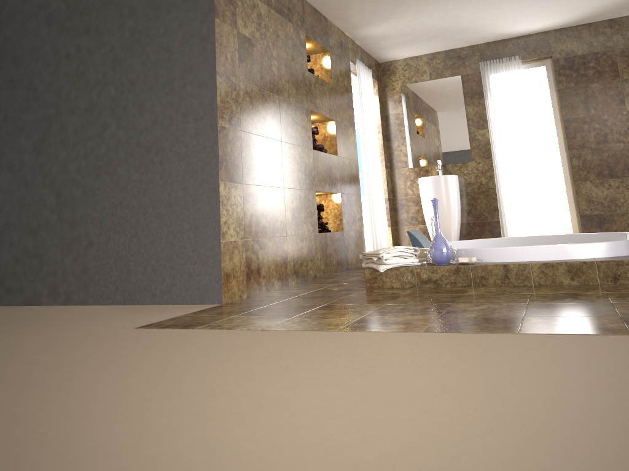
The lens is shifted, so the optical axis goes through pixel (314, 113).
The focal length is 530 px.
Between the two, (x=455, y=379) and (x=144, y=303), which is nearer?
(x=455, y=379)

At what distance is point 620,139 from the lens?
5754 mm

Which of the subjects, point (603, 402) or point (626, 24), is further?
point (626, 24)

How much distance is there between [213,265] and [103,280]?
2.84 ft

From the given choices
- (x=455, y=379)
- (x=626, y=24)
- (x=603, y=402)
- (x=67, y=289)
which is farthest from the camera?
(x=626, y=24)

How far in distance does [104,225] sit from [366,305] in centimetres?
191

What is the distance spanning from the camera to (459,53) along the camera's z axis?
664 centimetres

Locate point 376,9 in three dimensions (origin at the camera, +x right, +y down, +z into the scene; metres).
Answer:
(0.62, -1.04, 5.31)

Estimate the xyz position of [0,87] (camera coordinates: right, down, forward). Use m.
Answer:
(-2.50, -0.21, 4.24)

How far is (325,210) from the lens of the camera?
5.09 meters

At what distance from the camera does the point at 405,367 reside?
1477 millimetres

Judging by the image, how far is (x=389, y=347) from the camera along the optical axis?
173 centimetres

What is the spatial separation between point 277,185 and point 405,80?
11.2ft

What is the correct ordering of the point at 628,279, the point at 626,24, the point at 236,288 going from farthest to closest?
the point at 626,24, the point at 236,288, the point at 628,279

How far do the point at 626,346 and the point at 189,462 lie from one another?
4.19 ft

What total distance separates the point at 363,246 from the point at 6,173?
3.29 metres

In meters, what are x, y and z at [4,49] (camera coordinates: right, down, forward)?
(-2.51, -0.52, 4.30)

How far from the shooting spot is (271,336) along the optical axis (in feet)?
6.66

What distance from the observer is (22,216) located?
3.89 m

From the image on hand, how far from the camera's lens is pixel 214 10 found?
11.4ft

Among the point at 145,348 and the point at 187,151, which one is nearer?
the point at 145,348

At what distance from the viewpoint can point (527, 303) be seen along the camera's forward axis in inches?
94.0

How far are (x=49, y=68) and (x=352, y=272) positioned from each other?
2988mm
